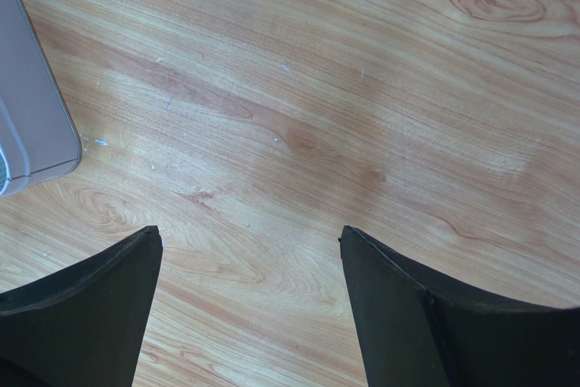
> How much approach distance remains between the fingertips and the tin at pixel (38,105)?
A. 8.9 cm B. 5.0 cm
A.
> In which direction and by how much should the end effector translate sideways to align with the tin at pixel (38,105)?
A. left: 12.5 cm B. right: 12.5 cm
A.
